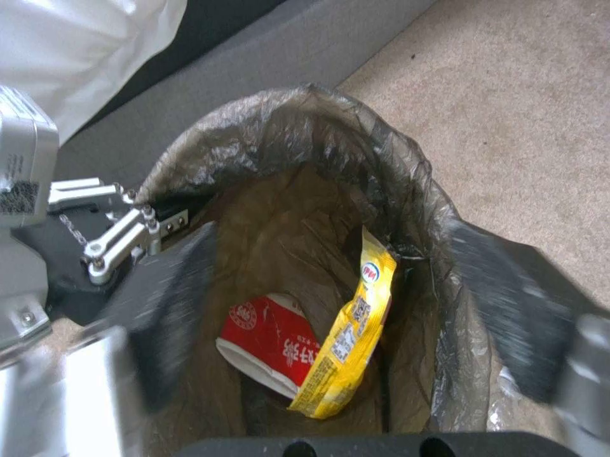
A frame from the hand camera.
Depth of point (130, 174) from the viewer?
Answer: About 712 mm.
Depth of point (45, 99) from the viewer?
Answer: About 387 mm.
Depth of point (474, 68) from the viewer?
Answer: About 717 mm.
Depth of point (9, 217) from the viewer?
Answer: About 159 mm.
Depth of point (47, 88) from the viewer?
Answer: About 382 mm.
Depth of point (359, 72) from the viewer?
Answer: About 766 mm.
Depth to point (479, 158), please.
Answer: About 636 mm.
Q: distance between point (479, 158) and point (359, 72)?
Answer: About 318 mm.
